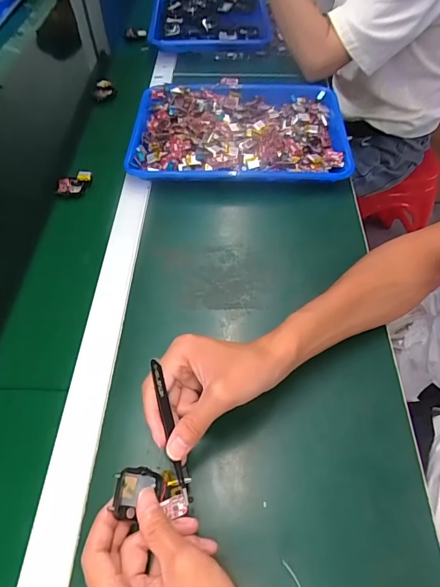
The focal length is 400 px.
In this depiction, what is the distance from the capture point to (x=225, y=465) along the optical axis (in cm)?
36.2

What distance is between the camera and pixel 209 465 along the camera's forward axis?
360mm

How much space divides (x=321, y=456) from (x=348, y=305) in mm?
145

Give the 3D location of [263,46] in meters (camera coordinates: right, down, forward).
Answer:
(0.087, -0.494, 0.796)

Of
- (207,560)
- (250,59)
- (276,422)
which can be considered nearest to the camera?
(207,560)

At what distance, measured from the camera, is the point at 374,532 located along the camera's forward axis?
1.064 ft

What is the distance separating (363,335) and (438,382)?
1.517 ft

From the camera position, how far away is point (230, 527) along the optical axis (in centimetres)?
33.3

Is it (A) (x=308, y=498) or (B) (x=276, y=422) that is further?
(B) (x=276, y=422)

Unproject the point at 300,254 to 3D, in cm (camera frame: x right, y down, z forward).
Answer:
(10.2, -4.9, 50.5)

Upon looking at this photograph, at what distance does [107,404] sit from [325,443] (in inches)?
8.47

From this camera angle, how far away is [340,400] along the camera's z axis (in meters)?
0.389

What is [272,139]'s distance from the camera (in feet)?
1.933

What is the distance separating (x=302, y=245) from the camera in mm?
514

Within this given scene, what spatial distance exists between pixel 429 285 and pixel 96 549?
1.291 feet

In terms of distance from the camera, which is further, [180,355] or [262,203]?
[262,203]

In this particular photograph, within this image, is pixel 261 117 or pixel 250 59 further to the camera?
pixel 250 59

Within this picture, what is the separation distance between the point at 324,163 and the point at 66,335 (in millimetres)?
429

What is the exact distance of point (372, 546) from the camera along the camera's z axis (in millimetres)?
318

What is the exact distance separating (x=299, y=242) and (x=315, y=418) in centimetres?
23.1

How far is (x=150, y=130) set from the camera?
620mm

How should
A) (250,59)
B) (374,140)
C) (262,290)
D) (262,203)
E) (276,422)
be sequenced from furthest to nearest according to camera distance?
1. (374,140)
2. (250,59)
3. (262,203)
4. (262,290)
5. (276,422)

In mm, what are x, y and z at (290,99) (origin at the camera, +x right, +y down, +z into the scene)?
(121, -335, 688)
